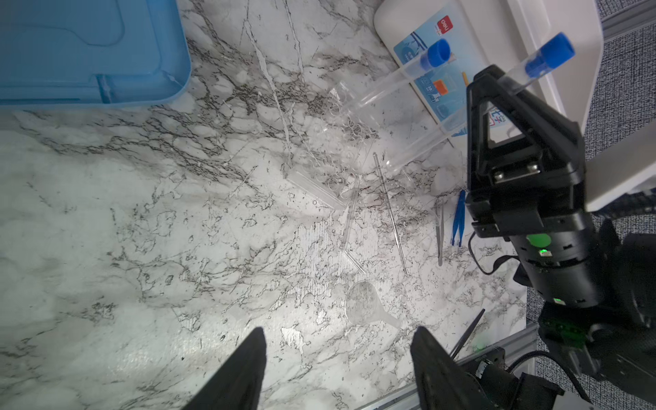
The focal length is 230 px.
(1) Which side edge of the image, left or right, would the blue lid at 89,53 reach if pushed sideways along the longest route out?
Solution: Right.
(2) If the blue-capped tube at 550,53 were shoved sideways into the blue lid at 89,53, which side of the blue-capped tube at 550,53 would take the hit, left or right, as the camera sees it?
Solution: Left.
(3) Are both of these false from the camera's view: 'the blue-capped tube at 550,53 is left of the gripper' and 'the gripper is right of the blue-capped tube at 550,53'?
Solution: Yes.
